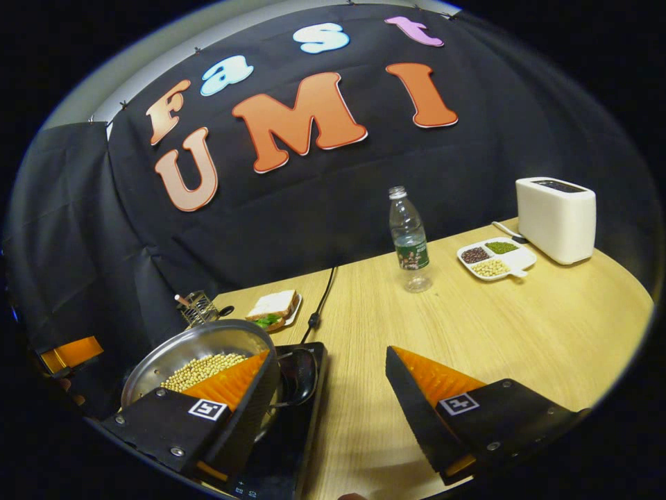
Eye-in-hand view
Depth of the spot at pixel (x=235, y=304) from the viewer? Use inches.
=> I'd estimate 23.2 inches.
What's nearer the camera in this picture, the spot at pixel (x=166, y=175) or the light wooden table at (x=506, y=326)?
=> That would be the light wooden table at (x=506, y=326).
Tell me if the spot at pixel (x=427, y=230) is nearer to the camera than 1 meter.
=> yes
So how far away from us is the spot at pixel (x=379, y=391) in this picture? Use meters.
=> The spot at pixel (x=379, y=391) sits about 0.228 meters away.
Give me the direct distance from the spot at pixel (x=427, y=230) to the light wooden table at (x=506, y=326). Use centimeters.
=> About 48.6 centimeters.
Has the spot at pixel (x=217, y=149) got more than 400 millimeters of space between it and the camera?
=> yes
